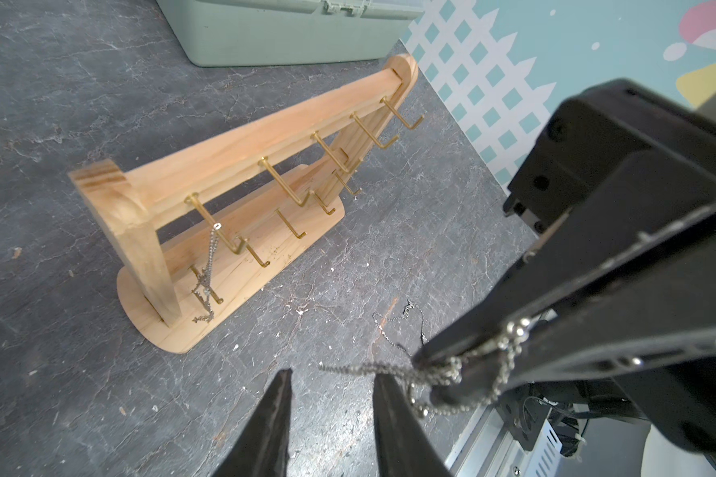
best vertical move in the frame to get away from the hook at column 383, row 99: down
best vertical move in the frame to get closer to the grey-green box at column 228, row 32: up
Along the camera's depth axis, the hook at column 383, row 99 relative to the grey-green box at column 228, row 32 is closer.
In the image, the sideways direction away from the grey-green box at column 228, row 32 for the gripper is right.
The side of the image the hook at column 383, row 99 must move toward to reach the grey-green box at column 228, row 32 is the left.
